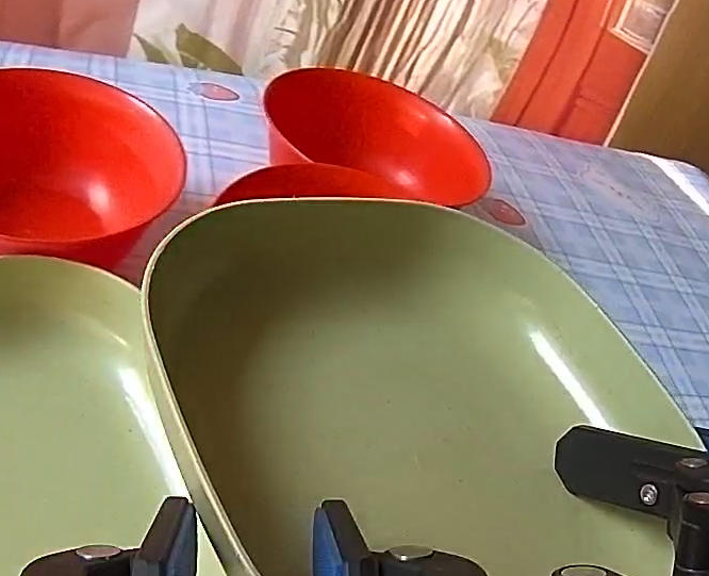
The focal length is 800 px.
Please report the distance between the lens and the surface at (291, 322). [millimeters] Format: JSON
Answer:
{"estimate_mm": 205}
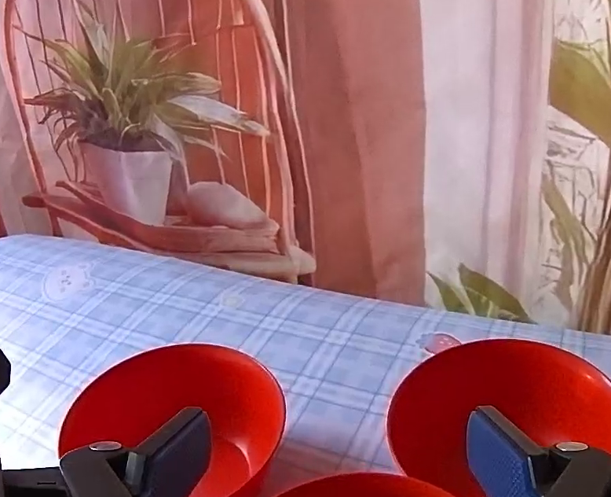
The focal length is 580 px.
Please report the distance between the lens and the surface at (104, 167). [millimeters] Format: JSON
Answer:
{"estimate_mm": 640}
